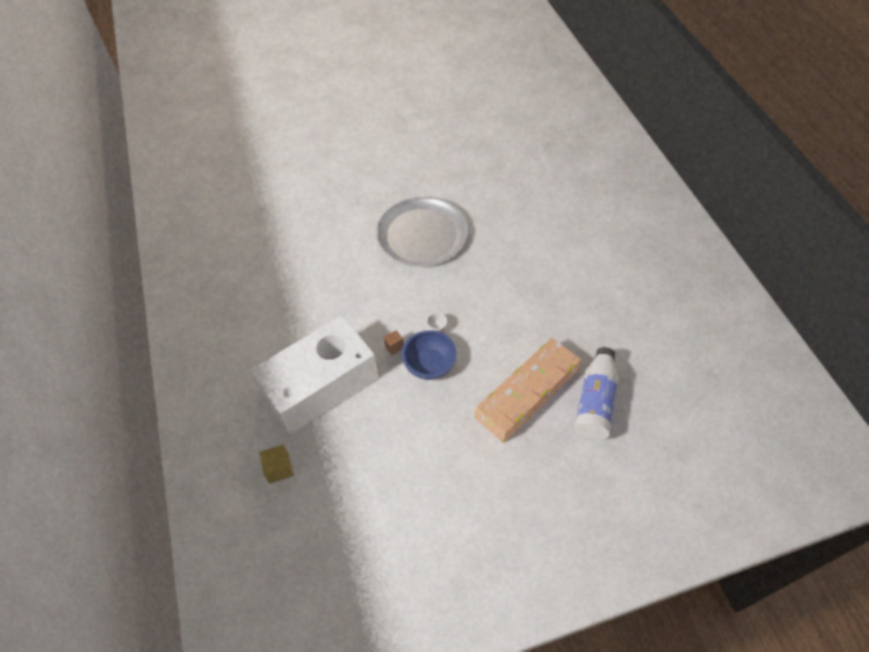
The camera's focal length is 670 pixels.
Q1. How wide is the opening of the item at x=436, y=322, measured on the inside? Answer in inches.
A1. 1.2

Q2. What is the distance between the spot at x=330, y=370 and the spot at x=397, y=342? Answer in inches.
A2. 5.0

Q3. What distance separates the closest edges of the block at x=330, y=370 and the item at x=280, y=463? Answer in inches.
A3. 1.2

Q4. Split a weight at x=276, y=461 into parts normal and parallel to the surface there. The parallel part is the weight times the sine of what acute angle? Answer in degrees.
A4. 1

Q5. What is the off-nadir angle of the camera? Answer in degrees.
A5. 34

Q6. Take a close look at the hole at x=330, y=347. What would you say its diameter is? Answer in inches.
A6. 1.8

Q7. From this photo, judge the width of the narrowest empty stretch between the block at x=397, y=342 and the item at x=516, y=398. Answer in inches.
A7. 6.6

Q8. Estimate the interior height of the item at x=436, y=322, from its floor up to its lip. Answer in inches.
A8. 0.7

